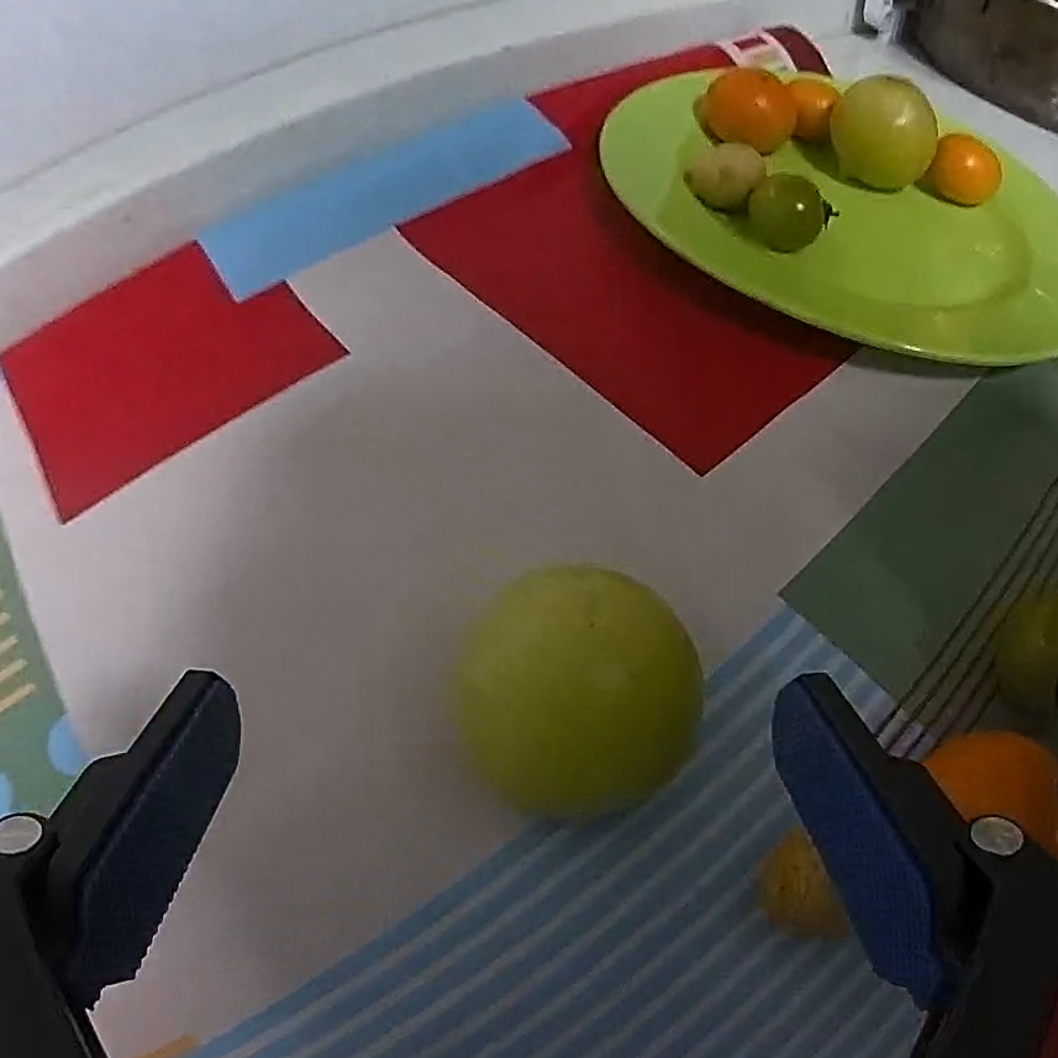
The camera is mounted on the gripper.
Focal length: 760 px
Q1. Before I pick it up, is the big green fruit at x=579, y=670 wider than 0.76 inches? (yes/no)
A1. yes

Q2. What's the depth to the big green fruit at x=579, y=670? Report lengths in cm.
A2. about 12.3 centimetres

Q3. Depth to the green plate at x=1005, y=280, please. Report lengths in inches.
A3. about 9.7 inches

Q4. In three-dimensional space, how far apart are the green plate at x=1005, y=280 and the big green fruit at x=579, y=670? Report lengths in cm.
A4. about 24.8 centimetres

